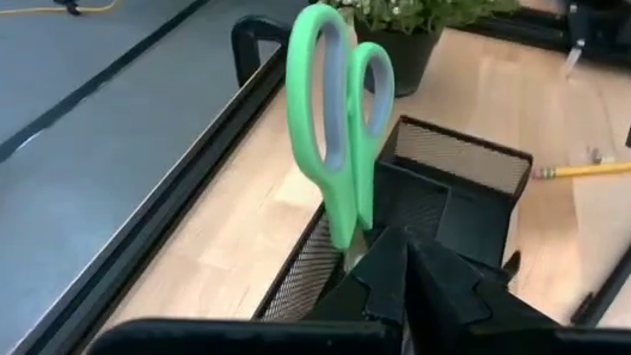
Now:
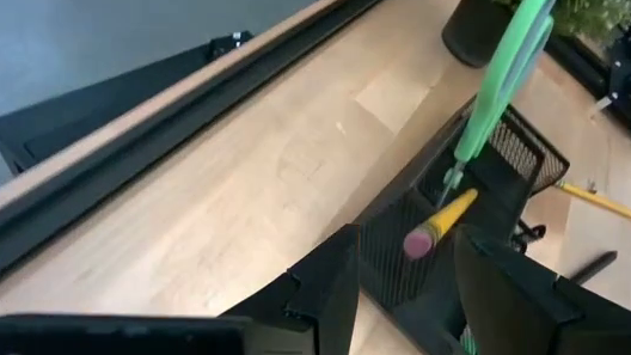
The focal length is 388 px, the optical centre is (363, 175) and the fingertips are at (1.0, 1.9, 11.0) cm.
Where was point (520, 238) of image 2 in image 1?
[505, 271]
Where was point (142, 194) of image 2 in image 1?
out of view
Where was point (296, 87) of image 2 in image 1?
[206, 219]
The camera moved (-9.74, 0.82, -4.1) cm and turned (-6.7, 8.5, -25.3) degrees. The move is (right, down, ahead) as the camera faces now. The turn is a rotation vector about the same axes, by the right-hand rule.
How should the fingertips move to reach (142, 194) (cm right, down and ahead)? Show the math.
Match in image 1: out of view, so can't triangulate
Depth ≈ 21.0 cm
Right of the camera = (x - centre x) · depth / focal length = (142 - 363) · 21.0 / 388 = -12.0 cm
Down from the camera = (y - centre y) · depth / focal length = (194 - 175) · 21.0 / 388 = 1.0 cm
Offset = (right, down, depth) - fingertips = (-12.0, 1.0, 21.0) - (1.0, 1.9, 11.0) = (-13.0, -0.9, 10.0) cm
Between the fingers? no
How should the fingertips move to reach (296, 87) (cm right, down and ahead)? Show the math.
Match in image 1: (206, 219)
Lens distortion: small
Corrected for the turn = (206, 219) rotated by (6.7, -8.5, 25.3) degrees = (141, 86)
Disparity in x = 141 - 296 = -155 px
Pixels from centre = 141 - 363 = -222 px
Depth = (focal length · move right - pixels from centre · move ahead) / disparity = (388 · (-9.74) - (-222) · (-4.1)) / (-155) = (-3779.12 - 910.2) / (-155) = -4689.32 / (-155) = 30.3 cm
Right of the camera = (x - centre x) · depth / focal length = (296 - 363) · 30.3 / 388 = -5.2 cm
Down from the camera = (y - centre y) · depth / focal length = (87 - 175) · 30.3 / 388 = -6.9 cm
Offset = (right, down, depth) - fingertips = (-5.2, -6.9, 30.3) - (1.0, 1.9, 11.0) = (-6.2, -8.8, 19.3) cm
Between the fingers? no
